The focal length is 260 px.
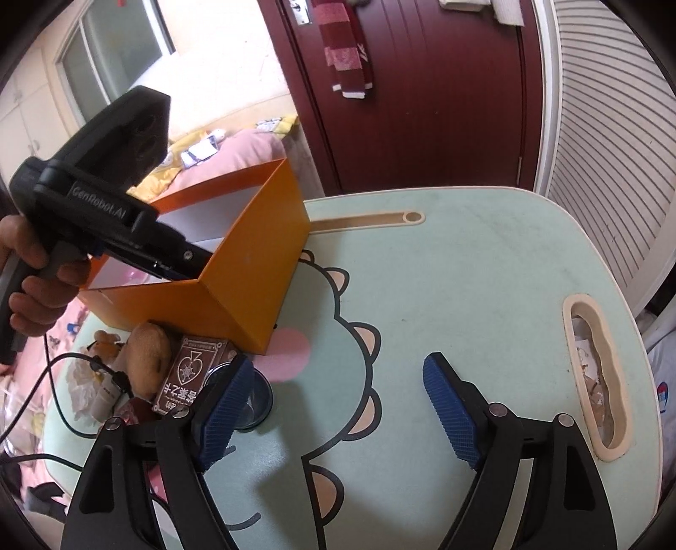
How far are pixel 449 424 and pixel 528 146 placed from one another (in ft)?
2.97

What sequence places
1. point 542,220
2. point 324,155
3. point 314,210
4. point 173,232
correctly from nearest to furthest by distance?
1. point 173,232
2. point 542,220
3. point 314,210
4. point 324,155

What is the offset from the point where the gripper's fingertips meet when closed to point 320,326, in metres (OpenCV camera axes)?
(-0.013, -0.013, 0.024)

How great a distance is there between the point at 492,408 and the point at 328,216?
20.4cm

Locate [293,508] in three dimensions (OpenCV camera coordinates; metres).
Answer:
(-0.021, 0.100, 0.084)

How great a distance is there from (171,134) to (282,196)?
46.25 inches

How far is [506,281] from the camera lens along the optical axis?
0.454 ft

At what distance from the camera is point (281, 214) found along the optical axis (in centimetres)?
17.6

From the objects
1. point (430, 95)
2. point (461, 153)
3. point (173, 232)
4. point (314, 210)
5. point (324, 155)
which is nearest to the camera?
point (173, 232)

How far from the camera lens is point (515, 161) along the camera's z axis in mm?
648

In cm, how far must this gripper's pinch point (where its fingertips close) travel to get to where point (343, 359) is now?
0.5

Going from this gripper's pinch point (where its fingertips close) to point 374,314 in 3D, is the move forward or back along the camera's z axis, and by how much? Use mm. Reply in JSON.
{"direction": "forward", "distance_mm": 21}

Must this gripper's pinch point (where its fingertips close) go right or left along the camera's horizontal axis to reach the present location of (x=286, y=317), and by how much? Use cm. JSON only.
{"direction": "left", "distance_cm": 3.5}

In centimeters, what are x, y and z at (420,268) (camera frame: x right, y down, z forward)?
(5.3, -1.2, 16.5)

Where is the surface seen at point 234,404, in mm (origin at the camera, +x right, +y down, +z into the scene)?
(-41, 45, 87)

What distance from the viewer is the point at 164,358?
0.13m

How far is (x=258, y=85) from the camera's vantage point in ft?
2.17

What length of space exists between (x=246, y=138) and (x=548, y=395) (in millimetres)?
849

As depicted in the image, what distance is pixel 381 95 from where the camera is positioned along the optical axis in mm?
629

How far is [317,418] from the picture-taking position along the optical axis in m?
0.11

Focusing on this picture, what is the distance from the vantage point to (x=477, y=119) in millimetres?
595

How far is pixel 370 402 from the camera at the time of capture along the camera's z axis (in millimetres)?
114

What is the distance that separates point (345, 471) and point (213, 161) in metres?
0.80

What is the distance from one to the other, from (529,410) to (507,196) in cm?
18.9

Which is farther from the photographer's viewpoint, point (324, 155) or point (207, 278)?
point (324, 155)

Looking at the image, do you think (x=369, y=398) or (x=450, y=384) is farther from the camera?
(x=369, y=398)

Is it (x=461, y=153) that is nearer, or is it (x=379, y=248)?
(x=379, y=248)
